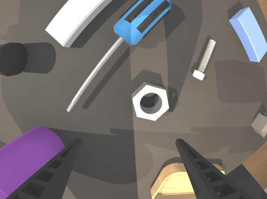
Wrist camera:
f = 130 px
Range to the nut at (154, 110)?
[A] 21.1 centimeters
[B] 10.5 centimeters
B
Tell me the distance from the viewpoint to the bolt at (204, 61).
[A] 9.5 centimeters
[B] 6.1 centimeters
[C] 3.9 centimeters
A
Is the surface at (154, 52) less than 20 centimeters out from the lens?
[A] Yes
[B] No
A
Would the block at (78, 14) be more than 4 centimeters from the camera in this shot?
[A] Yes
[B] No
A
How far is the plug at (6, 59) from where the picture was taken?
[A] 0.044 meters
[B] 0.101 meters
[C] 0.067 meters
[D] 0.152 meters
C
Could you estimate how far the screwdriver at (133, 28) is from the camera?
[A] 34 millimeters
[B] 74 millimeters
B
